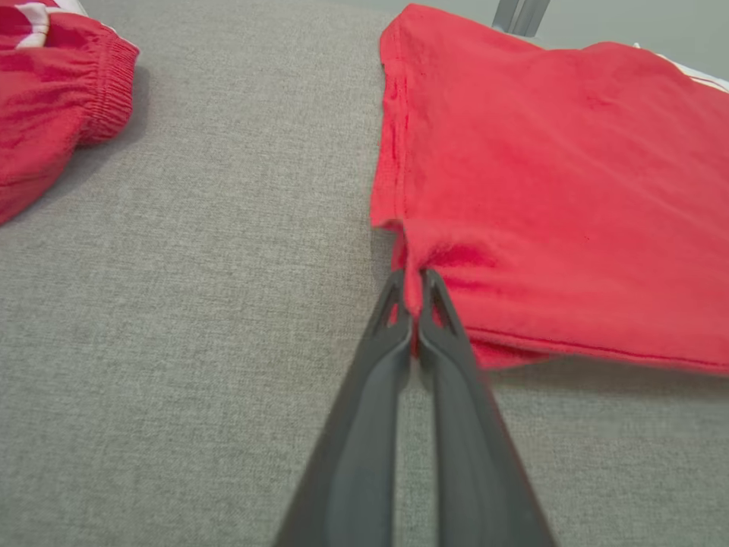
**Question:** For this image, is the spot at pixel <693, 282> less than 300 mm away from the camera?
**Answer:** yes

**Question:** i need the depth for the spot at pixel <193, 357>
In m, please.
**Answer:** 0.161 m

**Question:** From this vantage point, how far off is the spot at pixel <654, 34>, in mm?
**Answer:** 555 mm

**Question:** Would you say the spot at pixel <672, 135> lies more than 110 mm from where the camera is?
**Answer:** yes

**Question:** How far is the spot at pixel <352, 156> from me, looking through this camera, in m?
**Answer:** 0.216 m

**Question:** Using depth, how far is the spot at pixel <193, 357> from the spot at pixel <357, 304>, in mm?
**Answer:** 71 mm

